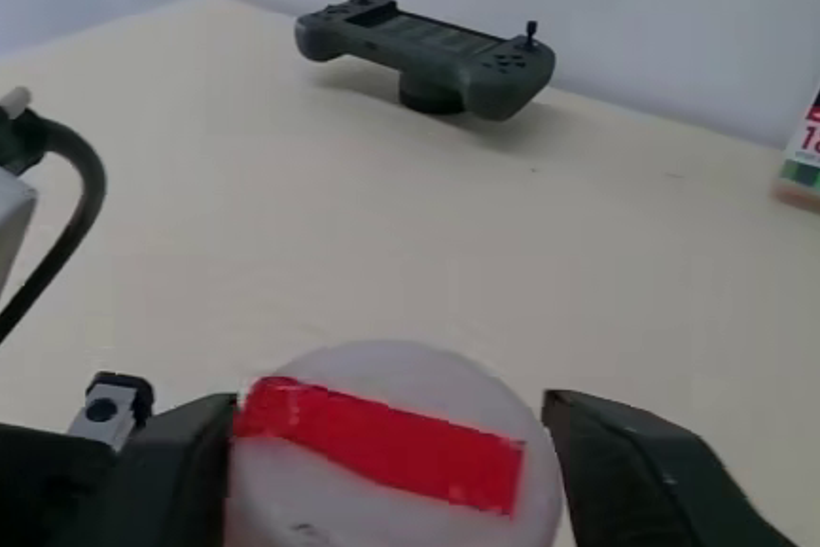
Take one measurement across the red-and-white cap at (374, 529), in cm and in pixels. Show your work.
Real size ≈ 3.7 cm
Edge pixels: (229, 523), (552, 537)
Size in the image = √((552 - 229)² + (537 - 523)²) = 323 px
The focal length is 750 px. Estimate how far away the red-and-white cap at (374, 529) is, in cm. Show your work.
Distance = focal length · real size / size in the image = 750 · 3.7 / 323 = 8.6 cm
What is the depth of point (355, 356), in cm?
10.0
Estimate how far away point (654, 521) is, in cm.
7.0
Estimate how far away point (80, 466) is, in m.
0.119
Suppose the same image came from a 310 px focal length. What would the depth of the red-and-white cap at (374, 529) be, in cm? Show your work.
Distance = focal length · real size / size in the image = 310 · 3.7 / 323 = 3.6 cm
